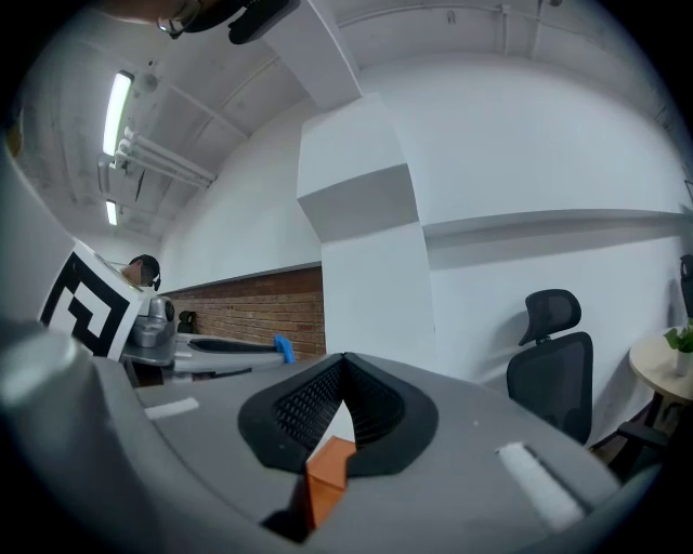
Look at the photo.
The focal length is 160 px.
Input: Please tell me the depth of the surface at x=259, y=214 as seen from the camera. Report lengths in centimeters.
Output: Around 103.2 centimeters.
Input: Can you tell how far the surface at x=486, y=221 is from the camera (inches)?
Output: Around 19.8 inches.
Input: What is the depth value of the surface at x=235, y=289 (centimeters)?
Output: Around 126.2 centimeters.
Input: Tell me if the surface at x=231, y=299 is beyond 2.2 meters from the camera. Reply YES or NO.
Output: NO.
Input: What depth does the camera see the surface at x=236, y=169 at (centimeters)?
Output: Around 138.6 centimeters.
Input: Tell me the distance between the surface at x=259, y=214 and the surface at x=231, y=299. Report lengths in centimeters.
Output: Around 80.8 centimeters.
